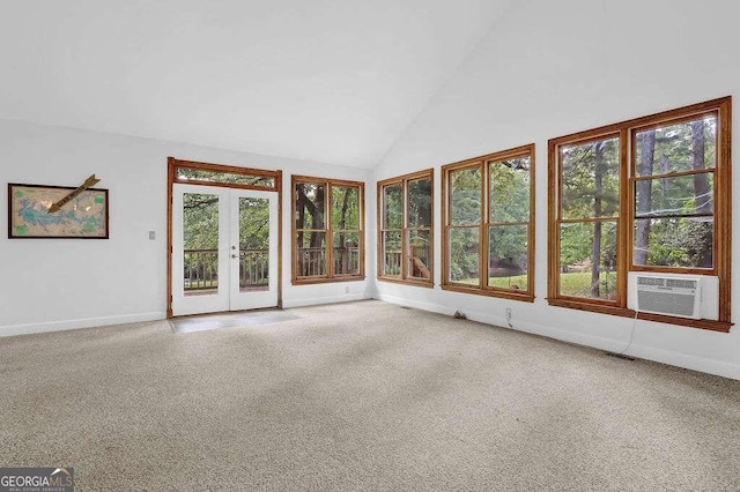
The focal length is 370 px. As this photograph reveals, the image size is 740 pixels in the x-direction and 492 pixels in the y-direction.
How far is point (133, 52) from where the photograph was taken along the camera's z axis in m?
4.09

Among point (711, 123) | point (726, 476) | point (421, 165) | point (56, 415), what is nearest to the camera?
point (726, 476)

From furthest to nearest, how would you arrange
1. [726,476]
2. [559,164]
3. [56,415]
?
[559,164] → [56,415] → [726,476]

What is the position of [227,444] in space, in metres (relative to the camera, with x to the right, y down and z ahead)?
(-0.82, 1.14, 2.12)

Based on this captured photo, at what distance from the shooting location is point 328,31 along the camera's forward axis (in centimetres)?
446

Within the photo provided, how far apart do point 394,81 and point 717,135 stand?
3.85 meters

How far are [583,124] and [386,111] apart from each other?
3.03 m

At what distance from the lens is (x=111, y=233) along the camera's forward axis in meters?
5.12

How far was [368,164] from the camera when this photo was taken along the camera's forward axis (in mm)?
7375

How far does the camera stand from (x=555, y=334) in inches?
173

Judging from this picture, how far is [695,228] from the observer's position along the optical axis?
11.2 feet

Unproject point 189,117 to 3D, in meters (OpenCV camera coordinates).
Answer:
(-2.55, -1.82, 5.18)

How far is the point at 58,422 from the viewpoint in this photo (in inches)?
93.4

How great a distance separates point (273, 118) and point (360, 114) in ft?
4.56

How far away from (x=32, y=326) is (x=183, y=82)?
11.9ft

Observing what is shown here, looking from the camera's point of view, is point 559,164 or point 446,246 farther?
point 446,246

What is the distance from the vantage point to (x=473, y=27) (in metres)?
5.02

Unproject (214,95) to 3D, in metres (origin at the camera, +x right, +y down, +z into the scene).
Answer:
(-2.09, -2.03, 4.93)

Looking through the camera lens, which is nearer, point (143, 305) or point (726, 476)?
point (726, 476)

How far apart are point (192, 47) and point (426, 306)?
4892 millimetres

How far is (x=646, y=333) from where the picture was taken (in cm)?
364

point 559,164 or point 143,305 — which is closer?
point 559,164

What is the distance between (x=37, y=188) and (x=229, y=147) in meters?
2.50
